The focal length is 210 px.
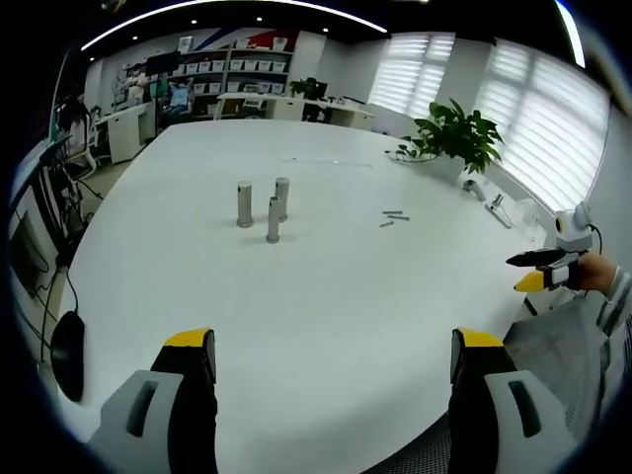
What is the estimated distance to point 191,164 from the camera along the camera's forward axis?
0.393 meters

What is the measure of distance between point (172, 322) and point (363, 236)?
0.950 ft

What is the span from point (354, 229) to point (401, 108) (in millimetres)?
3580

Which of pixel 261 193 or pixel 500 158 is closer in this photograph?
pixel 261 193

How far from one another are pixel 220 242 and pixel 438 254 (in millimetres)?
357

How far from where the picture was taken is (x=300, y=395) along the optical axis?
14.2cm

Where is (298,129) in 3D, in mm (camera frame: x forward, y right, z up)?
(806, -136, 482)

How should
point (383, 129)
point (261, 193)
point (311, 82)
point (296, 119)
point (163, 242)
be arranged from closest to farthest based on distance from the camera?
point (163, 242)
point (261, 193)
point (296, 119)
point (311, 82)
point (383, 129)

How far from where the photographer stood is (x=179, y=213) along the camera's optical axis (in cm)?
26.7

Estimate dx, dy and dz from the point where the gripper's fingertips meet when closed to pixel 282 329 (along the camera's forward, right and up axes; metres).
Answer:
(0.072, -0.049, -0.027)

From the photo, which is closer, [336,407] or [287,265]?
[336,407]

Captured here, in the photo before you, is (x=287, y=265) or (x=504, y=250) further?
(x=504, y=250)

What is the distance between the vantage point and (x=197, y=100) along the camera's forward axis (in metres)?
3.121

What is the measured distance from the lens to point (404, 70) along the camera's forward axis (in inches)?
100.95

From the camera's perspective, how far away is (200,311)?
174mm

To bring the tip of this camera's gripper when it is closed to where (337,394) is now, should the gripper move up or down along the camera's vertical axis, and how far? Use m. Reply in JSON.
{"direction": "down", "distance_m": 0.077}

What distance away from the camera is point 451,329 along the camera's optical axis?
0.226 metres

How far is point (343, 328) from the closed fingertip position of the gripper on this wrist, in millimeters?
94

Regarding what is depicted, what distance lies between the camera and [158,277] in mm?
181

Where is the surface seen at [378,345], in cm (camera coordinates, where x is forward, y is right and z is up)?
(19.6, 5.1, -10.8)

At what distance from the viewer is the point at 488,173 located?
5.839 ft

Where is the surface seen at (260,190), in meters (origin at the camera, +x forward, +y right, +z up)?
(0.365, -0.130, 0.095)

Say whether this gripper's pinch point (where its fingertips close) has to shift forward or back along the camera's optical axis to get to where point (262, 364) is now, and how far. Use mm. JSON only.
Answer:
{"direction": "forward", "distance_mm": 40}

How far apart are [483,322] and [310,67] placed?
5599 mm

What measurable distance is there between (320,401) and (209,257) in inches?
7.94

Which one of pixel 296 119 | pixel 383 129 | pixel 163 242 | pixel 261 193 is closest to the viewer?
pixel 163 242

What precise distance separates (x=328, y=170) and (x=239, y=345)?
447 mm
